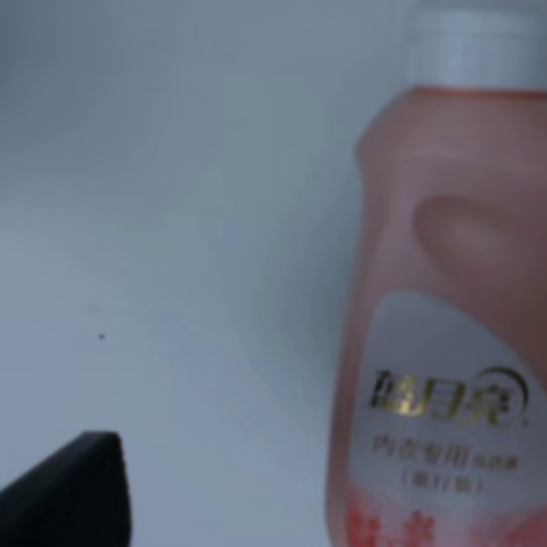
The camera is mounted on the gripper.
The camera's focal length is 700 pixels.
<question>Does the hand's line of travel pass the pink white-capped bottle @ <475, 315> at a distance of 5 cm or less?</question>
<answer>yes</answer>
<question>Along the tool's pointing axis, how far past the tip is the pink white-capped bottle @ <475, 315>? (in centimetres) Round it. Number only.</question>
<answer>2</answer>
